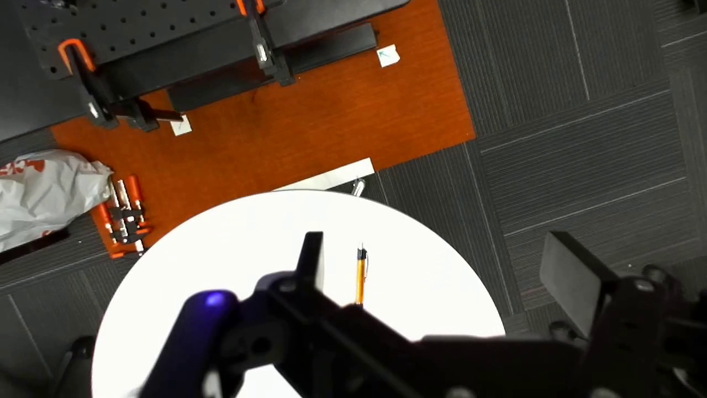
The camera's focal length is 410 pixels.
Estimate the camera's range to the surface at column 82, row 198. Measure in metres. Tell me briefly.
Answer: Roughly 1.15 metres from the viewpoint.
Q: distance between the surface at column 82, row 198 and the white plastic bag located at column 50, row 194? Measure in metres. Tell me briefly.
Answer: approx 0.08 metres
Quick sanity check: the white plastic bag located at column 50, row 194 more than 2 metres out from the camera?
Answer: Nope.
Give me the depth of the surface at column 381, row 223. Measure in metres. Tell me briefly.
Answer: About 0.58 metres from the camera.
